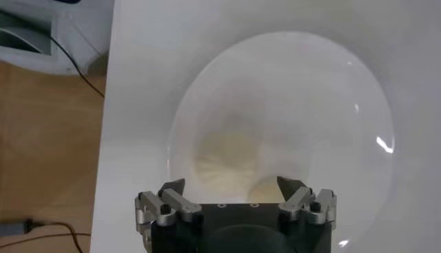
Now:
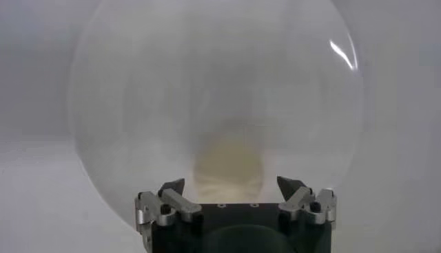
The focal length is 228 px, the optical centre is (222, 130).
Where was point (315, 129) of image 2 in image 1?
[348, 179]
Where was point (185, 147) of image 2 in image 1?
[243, 179]
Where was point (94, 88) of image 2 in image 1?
[186, 126]
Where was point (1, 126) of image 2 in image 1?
[114, 144]
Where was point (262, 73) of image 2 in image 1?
[313, 129]
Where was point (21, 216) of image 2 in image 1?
[113, 213]
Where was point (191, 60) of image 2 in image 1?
[260, 113]
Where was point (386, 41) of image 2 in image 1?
[419, 113]
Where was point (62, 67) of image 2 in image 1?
[164, 105]
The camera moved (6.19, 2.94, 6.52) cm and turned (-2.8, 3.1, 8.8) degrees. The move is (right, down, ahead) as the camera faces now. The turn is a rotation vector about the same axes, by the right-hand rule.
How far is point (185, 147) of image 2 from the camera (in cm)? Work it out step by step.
Match in image 1: (243, 179)
Lens distortion: small
Corrected for the turn = (243, 179) rotated by (2.8, -3.1, -8.8) degrees = (237, 165)
Disparity in x = 237 − 185 = 52 px
Pixels from centre = 237 − 222 = 15 px
Depth = (focal length × move right − pixels from centre × move ahead) ÷ disparity = (228 × 6.19 − 15 × 6.52) ÷ 52 = (1411.32 − 97.8) ÷ 52 = 1313.52 ÷ 52 = 25.3 cm
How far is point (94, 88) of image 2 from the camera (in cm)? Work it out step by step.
Match in image 1: (186, 126)
Lens distortion: small
Corrected for the turn = (186, 126) rotated by (2.8, -3.1, -8.8) degrees = (172, 121)
Disparity in x = 172 − 94 = 78 px
Pixels from centre = 172 − 222 = -50 px
Depth = (focal length × move right − pixels from centre × move ahead) ÷ disparity = (228 × 6.19 − (-50) × 6.52) ÷ 78 = (1411.32 − (-326)) ÷ 78 = 1737.32 ÷ 78 = 22.3 cm
